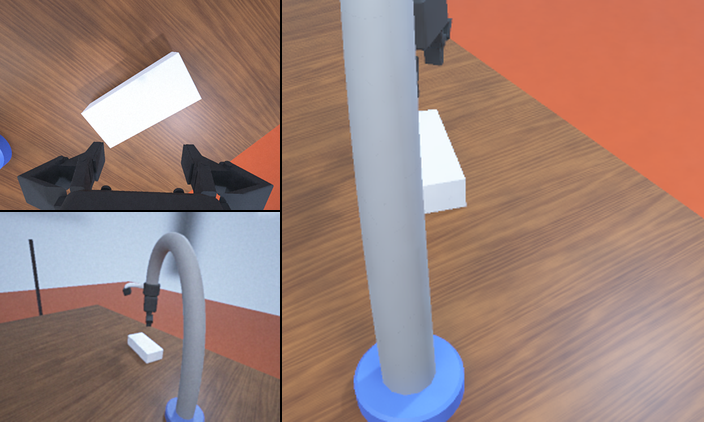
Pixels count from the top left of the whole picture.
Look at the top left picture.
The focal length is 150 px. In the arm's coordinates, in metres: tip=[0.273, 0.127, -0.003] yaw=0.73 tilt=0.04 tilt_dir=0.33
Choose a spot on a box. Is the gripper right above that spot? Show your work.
Box: at (142, 100)
Where the gripper would land: (141, 111)
Gap right in the image ≈ 0.001 m
Gap up in the image ≈ 0.016 m
Image right, in the arm's axes = (cos(yaw), sin(yaw)) = (cos(0.73), sin(0.73)) = (0.745, 0.667)
Image up, in the arm's axes = (-sin(yaw), cos(yaw)) = (-0.667, 0.745)
Move = gap right × image right + gap up × image up = 0.001 × (0.745, 0.667) + 0.016 × (-0.667, 0.745) = (-0.010, 0.013) m
New position = tip + move = (0.273, 0.127) + (-0.010, 0.013) = (0.263, 0.140) m
Length of the move = √((-0.010)² + 0.013²) = 0.016 m
Lined up (within 0.02 m)? 0.016 < 0.02, so yes
